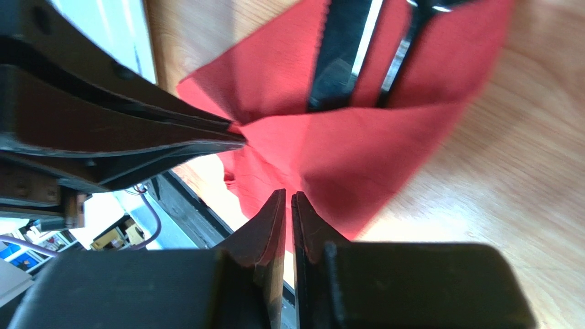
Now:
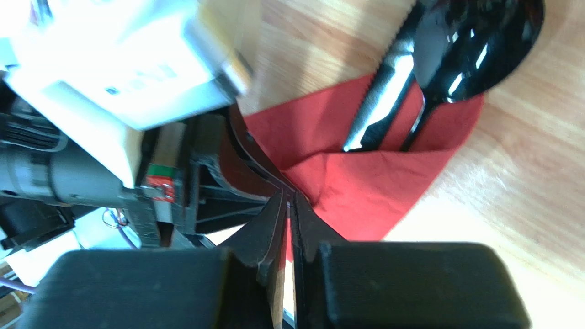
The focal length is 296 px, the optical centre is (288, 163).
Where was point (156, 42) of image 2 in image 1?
out of view
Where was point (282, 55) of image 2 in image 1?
out of view
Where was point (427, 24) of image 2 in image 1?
out of view
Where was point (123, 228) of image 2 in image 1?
[145, 195]
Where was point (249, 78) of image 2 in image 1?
moved
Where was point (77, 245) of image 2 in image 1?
[117, 207]
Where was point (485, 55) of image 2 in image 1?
out of view
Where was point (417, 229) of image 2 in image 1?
[421, 210]
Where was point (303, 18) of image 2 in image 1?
out of view
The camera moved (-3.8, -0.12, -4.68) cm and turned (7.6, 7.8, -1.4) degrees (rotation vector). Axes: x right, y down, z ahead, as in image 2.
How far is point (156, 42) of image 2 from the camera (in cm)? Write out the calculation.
Match in image 1: out of view, so can't triangulate
Depth ~ 6.4 cm
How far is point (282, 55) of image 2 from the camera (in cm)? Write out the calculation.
Match in image 1: out of view, so can't triangulate
Depth ~ 17.8 cm
